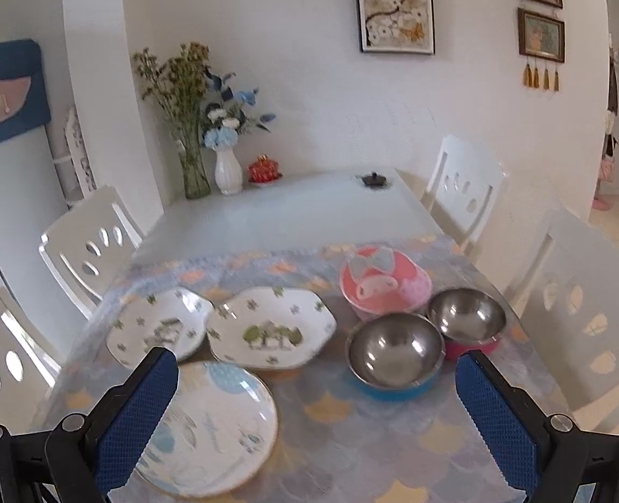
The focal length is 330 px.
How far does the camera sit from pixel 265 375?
0.435 metres

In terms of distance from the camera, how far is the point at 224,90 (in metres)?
0.969

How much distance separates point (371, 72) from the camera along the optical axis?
0.974m

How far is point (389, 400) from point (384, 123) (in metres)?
0.954

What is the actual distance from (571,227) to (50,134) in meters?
1.648

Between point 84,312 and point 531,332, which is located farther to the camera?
point 84,312

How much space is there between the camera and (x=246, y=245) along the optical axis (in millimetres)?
762

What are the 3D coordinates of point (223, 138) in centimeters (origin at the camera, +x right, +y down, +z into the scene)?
(-26.5, -34.6, 95.4)

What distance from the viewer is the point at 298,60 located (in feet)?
3.113

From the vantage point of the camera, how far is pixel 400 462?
0.998ft

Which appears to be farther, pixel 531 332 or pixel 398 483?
pixel 531 332

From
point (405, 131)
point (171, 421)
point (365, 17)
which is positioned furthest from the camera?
point (405, 131)

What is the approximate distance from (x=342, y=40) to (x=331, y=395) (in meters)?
1.015

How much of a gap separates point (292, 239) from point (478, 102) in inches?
34.37

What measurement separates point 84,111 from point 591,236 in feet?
4.301

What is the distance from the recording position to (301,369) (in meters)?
0.441

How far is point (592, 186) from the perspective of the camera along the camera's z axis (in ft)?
3.793

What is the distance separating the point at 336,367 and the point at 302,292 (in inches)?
5.83

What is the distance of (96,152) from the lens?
88.7cm

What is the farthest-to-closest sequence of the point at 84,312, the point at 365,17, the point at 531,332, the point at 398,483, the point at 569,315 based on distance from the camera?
the point at 365,17 → the point at 84,312 → the point at 531,332 → the point at 569,315 → the point at 398,483

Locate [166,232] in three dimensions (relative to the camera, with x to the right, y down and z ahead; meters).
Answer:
(-0.402, -0.055, 0.873)

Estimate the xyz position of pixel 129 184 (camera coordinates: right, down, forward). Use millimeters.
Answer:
(-584, -220, 952)

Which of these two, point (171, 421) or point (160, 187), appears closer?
point (171, 421)
